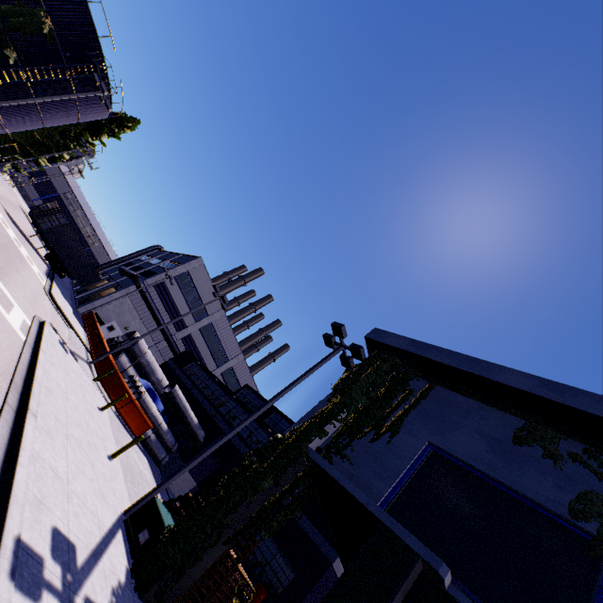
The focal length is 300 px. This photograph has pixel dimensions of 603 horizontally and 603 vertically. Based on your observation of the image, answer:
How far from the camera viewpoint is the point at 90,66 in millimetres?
25922

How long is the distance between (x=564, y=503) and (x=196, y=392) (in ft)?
94.3

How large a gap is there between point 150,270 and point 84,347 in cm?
2230

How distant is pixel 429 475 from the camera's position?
8.15m

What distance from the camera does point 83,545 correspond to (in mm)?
5906

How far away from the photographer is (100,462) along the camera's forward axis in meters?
9.88

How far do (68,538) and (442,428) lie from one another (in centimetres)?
931

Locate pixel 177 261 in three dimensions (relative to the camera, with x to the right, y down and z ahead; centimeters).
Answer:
(-1782, -576, 4338)

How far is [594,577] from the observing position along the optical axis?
18.7ft

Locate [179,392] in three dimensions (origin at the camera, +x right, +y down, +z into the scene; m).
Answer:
(-9.06, 6.75, 22.39)

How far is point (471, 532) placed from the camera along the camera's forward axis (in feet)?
22.3

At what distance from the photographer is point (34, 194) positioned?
210 ft

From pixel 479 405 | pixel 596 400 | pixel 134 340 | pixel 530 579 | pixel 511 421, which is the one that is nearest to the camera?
pixel 530 579

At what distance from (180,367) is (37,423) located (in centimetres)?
2953

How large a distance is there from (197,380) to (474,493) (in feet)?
96.1

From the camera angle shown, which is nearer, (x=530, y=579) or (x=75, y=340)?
(x=530, y=579)

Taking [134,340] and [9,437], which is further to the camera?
[134,340]

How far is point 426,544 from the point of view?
269 inches

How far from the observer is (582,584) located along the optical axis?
565 centimetres

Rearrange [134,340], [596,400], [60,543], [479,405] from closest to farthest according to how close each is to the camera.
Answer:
[60,543]
[596,400]
[479,405]
[134,340]

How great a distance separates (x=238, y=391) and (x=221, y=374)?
13.7 m

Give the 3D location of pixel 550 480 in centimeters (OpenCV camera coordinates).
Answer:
(592, 426, 716)

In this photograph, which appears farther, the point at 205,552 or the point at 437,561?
the point at 205,552
